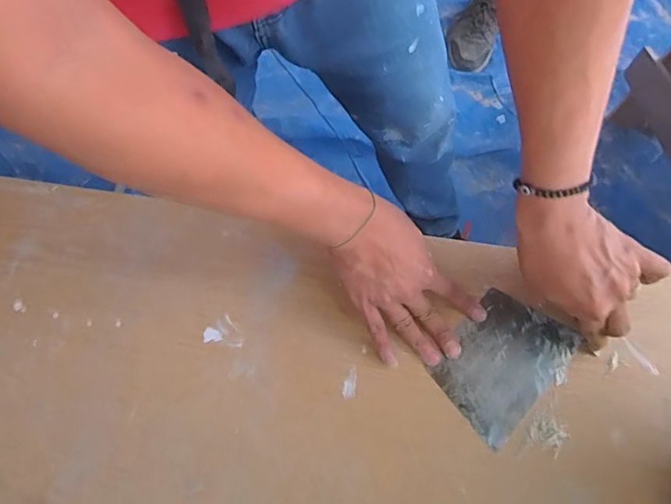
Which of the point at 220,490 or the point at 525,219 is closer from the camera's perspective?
the point at 525,219

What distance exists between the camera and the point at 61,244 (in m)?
0.577

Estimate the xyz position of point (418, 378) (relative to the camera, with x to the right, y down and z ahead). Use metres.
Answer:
(0.081, 0.123, 0.498)

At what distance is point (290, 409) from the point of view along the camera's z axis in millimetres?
493

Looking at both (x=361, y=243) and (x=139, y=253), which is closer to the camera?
(x=361, y=243)

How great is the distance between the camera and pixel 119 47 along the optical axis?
0.268 meters

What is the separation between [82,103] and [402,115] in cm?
49.4

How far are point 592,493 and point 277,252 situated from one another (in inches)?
14.83

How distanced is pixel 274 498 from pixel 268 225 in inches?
10.80

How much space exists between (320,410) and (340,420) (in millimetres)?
21

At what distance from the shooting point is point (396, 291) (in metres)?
0.462

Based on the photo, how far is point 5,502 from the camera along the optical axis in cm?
47.5

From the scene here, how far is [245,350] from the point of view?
52.0 centimetres

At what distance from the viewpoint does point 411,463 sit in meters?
0.470

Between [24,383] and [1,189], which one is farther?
[1,189]

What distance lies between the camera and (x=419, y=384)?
0.497 m

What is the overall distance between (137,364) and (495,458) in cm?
35.8

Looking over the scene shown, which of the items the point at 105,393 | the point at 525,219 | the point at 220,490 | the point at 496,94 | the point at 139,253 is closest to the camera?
the point at 525,219

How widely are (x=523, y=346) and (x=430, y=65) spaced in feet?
1.156

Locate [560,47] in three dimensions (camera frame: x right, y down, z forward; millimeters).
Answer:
(142, -128, 324)

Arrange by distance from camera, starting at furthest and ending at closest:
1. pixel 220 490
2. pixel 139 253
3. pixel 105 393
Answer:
pixel 139 253 > pixel 105 393 > pixel 220 490

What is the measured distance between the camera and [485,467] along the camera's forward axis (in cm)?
46.4

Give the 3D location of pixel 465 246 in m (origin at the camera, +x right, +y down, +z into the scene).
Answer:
(0.140, -0.006, 0.552)
